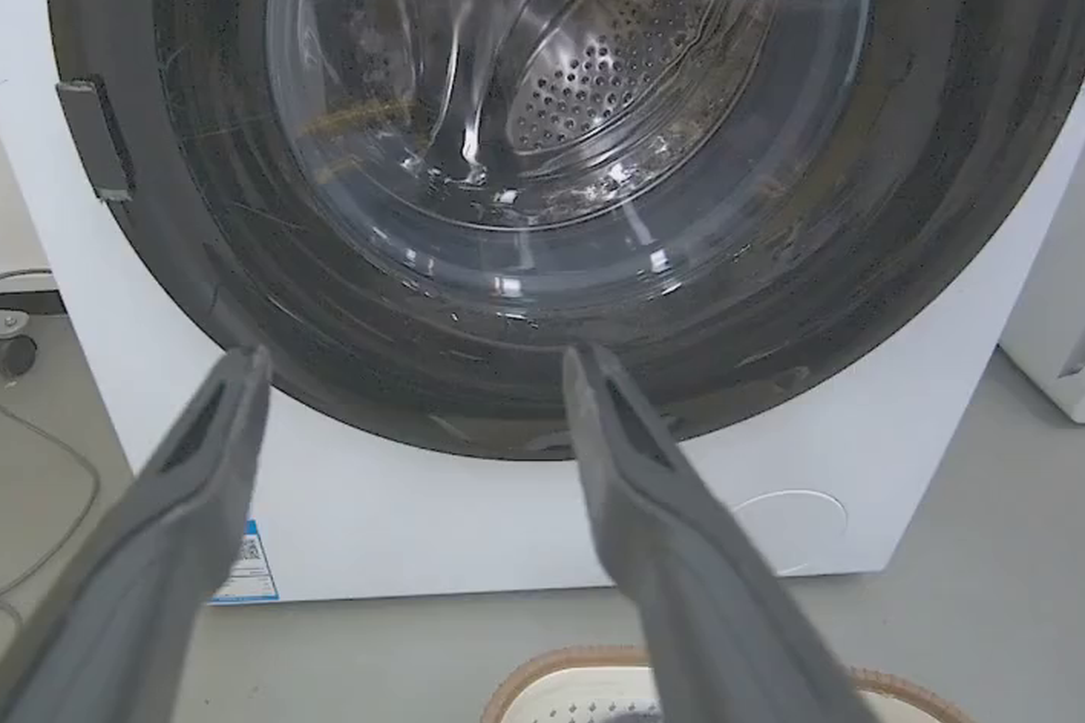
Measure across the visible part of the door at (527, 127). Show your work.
Physical size ≈ 48.2 cm
Edges: (71, 127), (1061, 127)
Size in pixels = 1061 - 71 = 990 px
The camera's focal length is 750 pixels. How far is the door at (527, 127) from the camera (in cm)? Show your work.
Depth = focal length * physical size / size in pixels = 750 * 48.2 / 990 = 36.5 cm
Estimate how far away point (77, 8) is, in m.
0.329
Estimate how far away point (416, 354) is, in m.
0.455
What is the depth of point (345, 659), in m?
0.629
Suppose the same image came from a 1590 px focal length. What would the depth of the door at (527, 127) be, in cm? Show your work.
Depth = focal length * physical size / size in pixels = 1590 * 48.2 / 990 = 77.4 cm
